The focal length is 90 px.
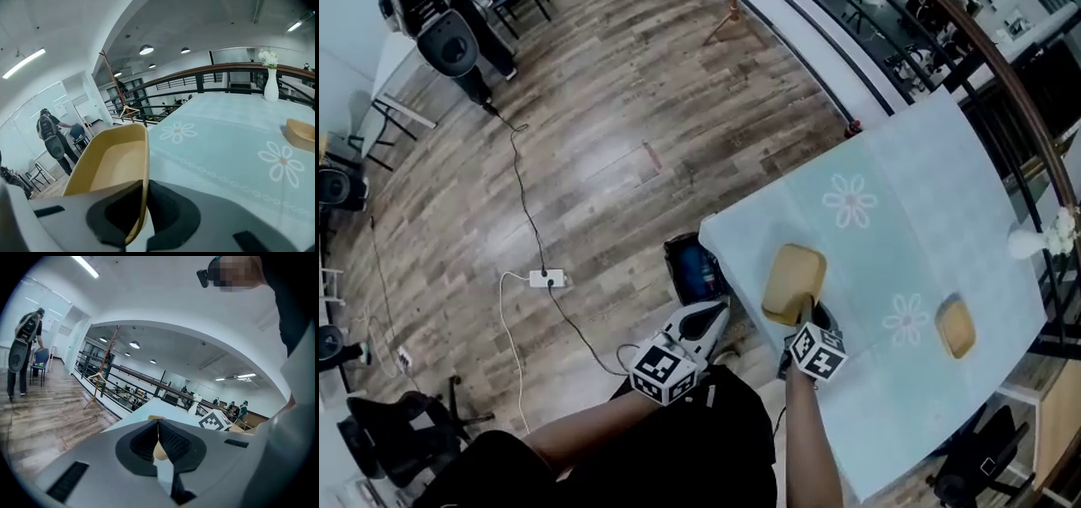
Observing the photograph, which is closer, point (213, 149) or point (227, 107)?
point (213, 149)

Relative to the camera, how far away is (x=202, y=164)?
0.694 ft

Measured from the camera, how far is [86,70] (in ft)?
7.887

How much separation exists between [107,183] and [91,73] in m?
3.854

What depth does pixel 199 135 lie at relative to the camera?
31.4 cm

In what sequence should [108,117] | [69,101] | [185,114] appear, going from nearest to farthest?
[185,114] → [69,101] → [108,117]

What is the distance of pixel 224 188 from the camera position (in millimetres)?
143

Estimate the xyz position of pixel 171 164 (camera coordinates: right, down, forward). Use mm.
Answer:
(39, 106, 238)

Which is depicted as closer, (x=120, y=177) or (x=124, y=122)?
(x=120, y=177)

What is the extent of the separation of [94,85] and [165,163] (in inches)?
146.63

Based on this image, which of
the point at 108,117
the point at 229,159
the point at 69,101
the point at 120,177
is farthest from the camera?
the point at 108,117

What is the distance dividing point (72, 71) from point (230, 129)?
4.010 m

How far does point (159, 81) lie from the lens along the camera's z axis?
120.6 cm

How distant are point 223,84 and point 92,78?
212.50 inches

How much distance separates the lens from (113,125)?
10.860 ft

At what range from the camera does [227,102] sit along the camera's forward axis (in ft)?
1.651

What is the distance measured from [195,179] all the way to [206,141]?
13.9 cm

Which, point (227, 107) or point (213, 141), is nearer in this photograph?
point (213, 141)

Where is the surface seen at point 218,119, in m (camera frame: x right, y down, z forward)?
(0.265, -0.030, 0.369)

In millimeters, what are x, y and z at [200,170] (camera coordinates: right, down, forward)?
(108, 105, 200)

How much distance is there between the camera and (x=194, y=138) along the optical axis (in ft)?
1.008

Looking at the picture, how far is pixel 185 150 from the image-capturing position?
0.273 m

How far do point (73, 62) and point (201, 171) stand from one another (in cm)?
411.4
